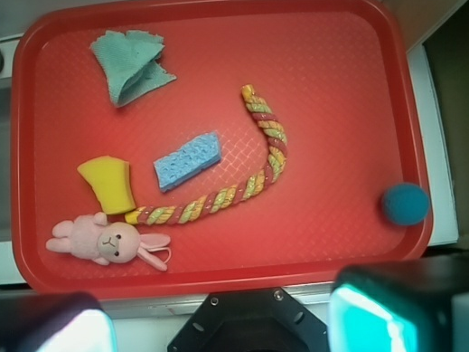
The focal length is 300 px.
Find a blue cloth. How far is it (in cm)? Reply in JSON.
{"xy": [132, 64], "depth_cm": 28.0}
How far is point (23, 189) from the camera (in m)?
0.274
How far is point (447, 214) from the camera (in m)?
0.295
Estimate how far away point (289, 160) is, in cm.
28.7
